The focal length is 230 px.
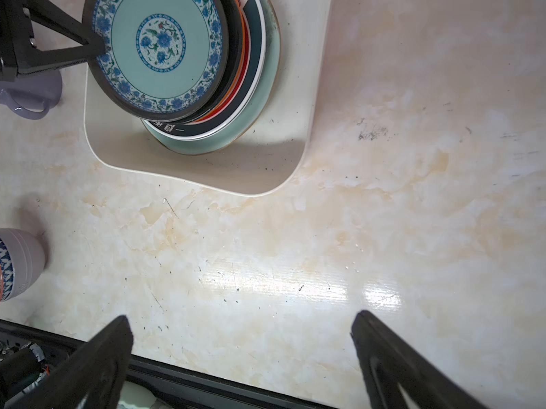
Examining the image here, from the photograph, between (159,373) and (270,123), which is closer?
(270,123)

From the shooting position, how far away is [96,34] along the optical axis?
0.215 meters

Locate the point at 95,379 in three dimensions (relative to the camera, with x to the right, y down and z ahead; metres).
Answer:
(-0.057, 0.052, 0.068)

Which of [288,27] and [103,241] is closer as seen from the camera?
[288,27]

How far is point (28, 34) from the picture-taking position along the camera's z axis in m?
0.170

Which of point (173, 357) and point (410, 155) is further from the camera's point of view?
point (173, 357)

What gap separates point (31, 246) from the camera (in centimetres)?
34.6

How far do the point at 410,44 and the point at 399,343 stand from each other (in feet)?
0.839

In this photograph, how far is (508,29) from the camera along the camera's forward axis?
0.218m

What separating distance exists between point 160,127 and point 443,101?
0.296 m

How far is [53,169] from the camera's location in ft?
1.172

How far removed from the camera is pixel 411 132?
241 mm

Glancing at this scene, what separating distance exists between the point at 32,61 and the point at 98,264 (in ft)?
0.953

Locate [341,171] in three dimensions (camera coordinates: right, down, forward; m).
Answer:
(0.071, -0.034, 0.258)

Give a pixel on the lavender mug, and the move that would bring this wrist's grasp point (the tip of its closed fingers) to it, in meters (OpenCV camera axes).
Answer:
[20,92], offset (-0.354, -0.199, 0.187)

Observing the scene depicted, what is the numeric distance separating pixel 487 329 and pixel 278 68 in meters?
0.310

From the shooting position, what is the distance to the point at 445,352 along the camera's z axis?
10.15 inches

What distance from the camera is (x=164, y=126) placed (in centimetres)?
26.0
